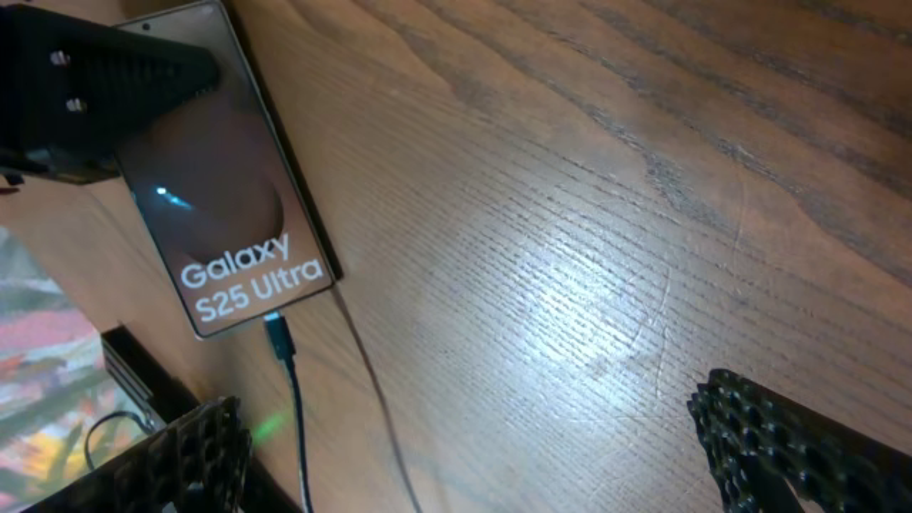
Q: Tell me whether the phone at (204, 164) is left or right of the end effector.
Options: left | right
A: left
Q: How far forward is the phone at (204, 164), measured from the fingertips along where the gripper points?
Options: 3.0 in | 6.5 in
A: 6.5 in
